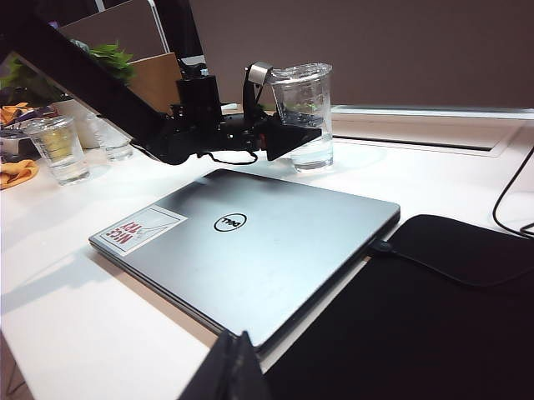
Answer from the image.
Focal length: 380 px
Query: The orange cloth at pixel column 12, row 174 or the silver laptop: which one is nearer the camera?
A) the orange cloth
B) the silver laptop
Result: B)
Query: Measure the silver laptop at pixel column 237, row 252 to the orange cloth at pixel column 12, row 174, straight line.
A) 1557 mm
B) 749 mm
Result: B)
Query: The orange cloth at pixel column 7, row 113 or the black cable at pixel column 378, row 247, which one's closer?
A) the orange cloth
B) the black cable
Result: B)
